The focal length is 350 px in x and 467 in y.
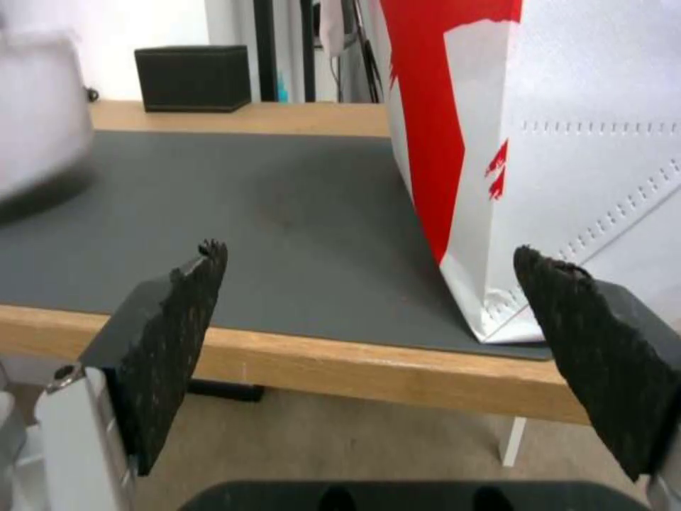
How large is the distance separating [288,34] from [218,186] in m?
1.105

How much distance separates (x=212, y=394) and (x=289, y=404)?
27.5 centimetres

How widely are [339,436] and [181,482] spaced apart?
1.511 feet

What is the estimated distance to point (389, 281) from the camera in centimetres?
27.8

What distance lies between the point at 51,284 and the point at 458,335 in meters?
0.318

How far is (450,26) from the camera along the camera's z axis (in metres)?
0.184

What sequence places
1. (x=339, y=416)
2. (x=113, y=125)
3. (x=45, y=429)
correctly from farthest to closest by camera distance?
(x=339, y=416)
(x=113, y=125)
(x=45, y=429)

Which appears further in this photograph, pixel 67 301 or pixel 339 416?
pixel 339 416

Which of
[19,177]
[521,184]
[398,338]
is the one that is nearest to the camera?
[521,184]

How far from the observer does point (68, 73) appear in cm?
34.9

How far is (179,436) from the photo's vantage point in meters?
1.071

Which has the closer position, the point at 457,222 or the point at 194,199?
the point at 457,222

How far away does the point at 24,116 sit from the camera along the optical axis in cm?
32.0

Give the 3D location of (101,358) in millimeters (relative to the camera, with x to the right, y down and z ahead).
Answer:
(-52, 17, 73)

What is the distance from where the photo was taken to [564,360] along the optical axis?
0.100 metres

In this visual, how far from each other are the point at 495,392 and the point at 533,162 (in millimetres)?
112

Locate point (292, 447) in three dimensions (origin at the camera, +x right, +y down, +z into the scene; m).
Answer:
(-0.153, 0.436, 1.032)

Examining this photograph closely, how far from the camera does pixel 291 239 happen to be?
326 millimetres

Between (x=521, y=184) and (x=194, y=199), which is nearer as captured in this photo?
(x=521, y=184)

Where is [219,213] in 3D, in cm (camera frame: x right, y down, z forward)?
(-13.2, -3.3, 36.5)

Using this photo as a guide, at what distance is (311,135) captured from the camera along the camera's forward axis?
583 millimetres

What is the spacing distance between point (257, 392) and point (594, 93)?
116.2cm

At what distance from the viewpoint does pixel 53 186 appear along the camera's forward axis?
0.422m
